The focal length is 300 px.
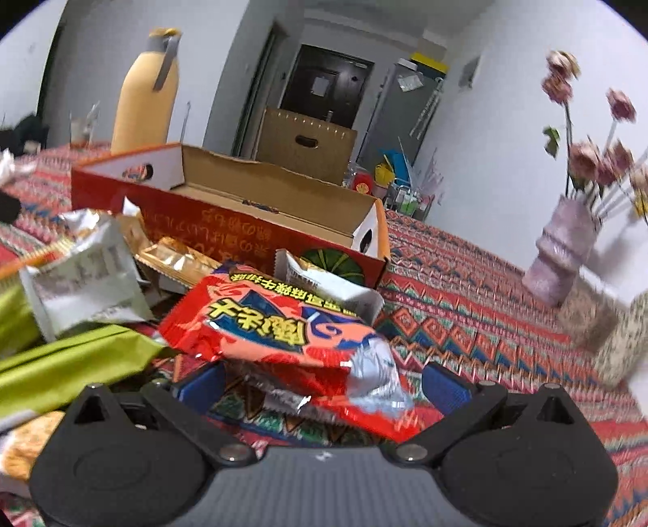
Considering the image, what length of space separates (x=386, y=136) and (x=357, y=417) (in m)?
3.081

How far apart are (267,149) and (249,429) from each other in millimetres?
1143

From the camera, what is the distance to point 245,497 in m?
0.042

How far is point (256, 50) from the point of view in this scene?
2447 mm

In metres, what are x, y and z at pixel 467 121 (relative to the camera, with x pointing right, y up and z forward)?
(0.943, 1.136, 1.599)

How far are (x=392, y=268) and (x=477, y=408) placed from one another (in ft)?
1.111

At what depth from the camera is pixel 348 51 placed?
350.5 cm

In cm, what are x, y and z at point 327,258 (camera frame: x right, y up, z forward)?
(0.1, 2.5, 21.8)

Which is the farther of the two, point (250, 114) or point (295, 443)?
point (250, 114)

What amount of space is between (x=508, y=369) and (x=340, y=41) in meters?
5.023

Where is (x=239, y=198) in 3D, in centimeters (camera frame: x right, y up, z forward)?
(-13.1, 14.3, 43.1)

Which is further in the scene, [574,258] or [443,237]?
[443,237]

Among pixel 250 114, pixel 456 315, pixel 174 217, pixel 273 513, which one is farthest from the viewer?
pixel 250 114

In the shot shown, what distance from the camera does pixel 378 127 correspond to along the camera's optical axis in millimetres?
2646

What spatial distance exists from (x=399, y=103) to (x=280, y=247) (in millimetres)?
3029

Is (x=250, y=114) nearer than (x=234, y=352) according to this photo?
No

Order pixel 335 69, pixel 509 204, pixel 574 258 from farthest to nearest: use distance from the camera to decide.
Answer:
pixel 335 69
pixel 509 204
pixel 574 258

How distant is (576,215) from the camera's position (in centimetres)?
45.0

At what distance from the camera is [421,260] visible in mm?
464

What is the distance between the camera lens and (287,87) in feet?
12.876

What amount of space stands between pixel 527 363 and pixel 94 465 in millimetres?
392

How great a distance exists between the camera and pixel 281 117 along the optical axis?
1.052 m

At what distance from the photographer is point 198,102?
2215 millimetres
